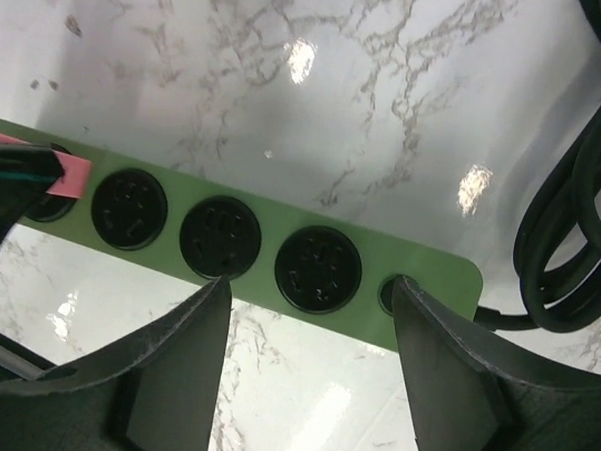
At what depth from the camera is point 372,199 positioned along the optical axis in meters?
0.213

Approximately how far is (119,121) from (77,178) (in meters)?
0.054

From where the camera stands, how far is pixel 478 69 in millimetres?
184

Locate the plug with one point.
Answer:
(67, 172)

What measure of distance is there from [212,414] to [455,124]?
154 millimetres

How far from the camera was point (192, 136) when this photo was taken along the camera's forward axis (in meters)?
0.226

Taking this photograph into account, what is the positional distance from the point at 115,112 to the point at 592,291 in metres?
0.247

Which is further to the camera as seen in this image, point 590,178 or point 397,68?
point 397,68

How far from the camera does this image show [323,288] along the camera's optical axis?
0.179 meters

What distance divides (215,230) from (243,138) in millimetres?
56

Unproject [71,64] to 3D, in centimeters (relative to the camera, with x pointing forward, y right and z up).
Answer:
(23.0, -11.9, 8.4)

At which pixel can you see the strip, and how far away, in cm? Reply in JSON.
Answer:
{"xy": [252, 239], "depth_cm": 18.6}

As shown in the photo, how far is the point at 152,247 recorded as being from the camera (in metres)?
0.197

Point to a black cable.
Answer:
(597, 182)

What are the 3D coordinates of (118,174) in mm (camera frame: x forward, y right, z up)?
(195, -80, 22)

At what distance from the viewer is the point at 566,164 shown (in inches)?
6.65

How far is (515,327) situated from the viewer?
207 millimetres

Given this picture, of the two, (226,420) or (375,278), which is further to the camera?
(226,420)

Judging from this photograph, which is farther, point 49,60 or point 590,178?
point 49,60

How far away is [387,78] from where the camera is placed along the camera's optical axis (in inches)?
7.65
